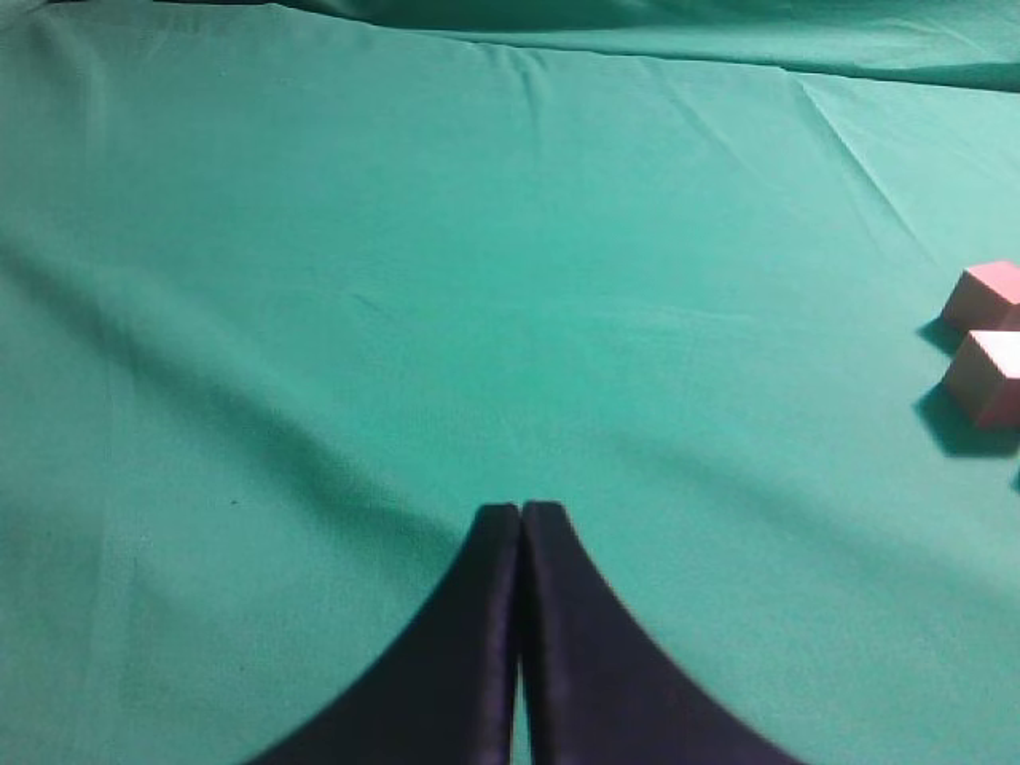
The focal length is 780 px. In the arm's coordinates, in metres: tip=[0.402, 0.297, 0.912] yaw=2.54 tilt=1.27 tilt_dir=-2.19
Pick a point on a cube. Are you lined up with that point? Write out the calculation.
Cube: pixel (982, 378)
Going straight down, the gripper lands: below the image
Error right in the image ≈ 0.182 m
Error up in the image ≈ 0.158 m
Image right, in the arm's axes = (cos(yaw), sin(yaw)) = (cos(2.54), sin(2.54)) = (-0.824, 0.566)
Image up, in the arm's axes = (-sin(yaw), cos(yaw)) = (-0.566, -0.824)
Move = error right * image right + error up * image up = 0.182 * (-0.824, 0.566) + 0.158 * (-0.566, -0.824) = (-0.239, -0.027) m
Target = tip + move = (0.402, 0.297) + (-0.239, -0.027) = (0.163, 0.270) m
Distance to move = sqrt((-0.239)^2 + (-0.027)^2) = 0.241 m
Lined up (within 0.02 m)? 0.241 >= 0.02, so no
